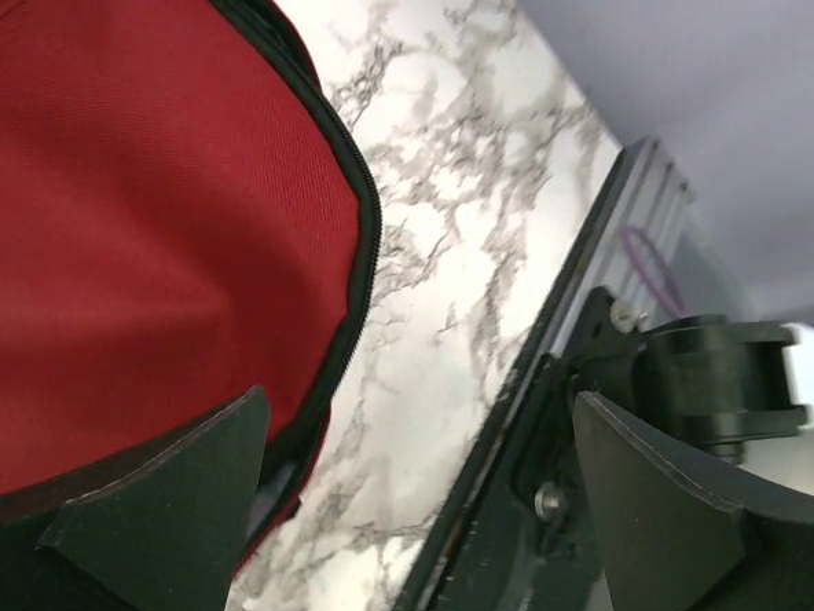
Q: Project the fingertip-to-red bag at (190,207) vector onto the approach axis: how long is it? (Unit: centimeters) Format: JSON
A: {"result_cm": 6.9}
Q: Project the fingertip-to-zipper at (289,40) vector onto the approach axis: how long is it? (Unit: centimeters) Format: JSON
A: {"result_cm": 14.3}
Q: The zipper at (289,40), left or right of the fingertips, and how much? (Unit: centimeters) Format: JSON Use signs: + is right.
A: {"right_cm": -5.4}
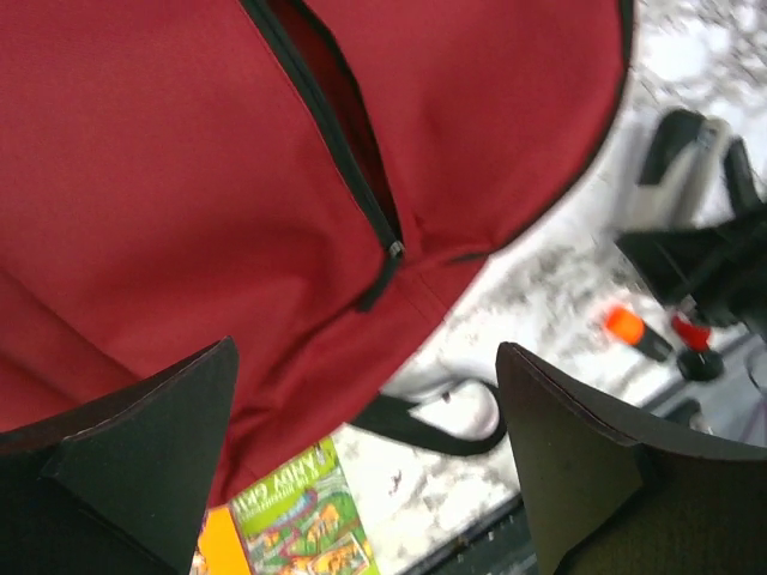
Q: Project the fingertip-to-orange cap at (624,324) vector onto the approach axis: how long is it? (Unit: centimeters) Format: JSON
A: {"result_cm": 17.9}
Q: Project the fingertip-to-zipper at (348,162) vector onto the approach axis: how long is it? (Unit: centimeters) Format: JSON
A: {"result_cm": 10.5}
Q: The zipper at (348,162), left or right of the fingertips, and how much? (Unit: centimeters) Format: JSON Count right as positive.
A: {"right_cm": -1.1}
